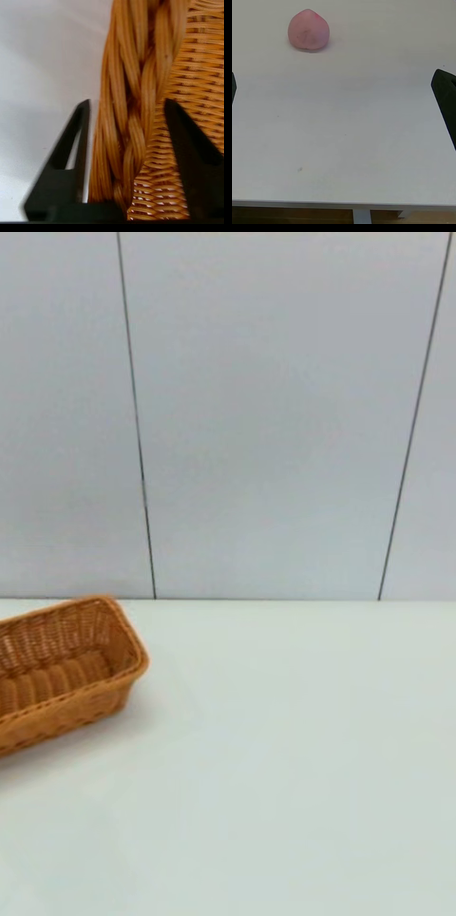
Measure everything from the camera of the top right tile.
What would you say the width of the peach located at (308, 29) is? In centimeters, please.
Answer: 6.3
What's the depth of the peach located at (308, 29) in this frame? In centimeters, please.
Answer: 37.1
